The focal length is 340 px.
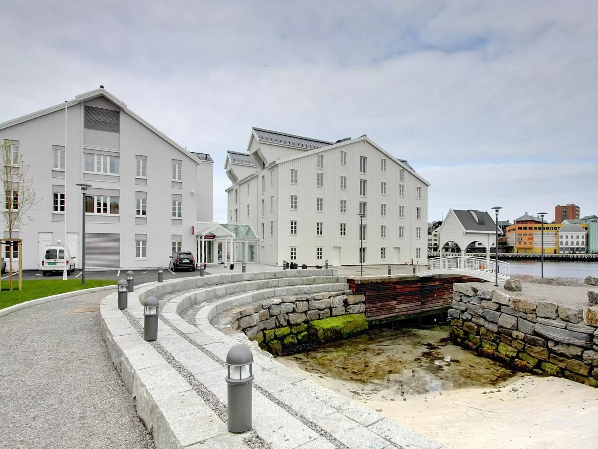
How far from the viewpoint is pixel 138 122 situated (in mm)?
28039

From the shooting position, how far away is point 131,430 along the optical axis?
3696 millimetres

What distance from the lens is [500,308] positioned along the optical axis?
14.1 m

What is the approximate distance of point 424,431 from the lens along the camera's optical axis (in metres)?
6.80

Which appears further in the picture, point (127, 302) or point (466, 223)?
point (466, 223)

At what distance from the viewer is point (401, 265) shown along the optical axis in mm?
33693

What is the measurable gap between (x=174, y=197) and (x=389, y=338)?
21.0 m

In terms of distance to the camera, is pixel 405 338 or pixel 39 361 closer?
pixel 39 361

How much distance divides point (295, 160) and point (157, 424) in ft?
94.6

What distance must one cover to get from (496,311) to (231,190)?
36.8 m

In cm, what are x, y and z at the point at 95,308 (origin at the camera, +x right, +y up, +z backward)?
(-601, -250, -1025)

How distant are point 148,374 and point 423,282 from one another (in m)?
20.1

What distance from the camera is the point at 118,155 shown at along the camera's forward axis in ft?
89.8

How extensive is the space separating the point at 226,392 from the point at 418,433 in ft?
6.89

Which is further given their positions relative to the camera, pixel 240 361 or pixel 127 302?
pixel 127 302

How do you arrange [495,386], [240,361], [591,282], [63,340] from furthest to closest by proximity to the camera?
[591,282] > [495,386] > [63,340] > [240,361]

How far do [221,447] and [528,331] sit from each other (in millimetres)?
13302

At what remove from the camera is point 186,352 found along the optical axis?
5383 mm

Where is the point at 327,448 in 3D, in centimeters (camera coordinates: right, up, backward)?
(23, -181, -275)

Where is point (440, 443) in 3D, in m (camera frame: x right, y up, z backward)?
(1.21, -1.87, -2.87)

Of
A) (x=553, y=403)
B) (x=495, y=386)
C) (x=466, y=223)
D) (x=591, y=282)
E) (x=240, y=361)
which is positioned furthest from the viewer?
(x=466, y=223)

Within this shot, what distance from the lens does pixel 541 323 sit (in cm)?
1175

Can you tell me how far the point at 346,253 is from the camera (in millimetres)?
32849
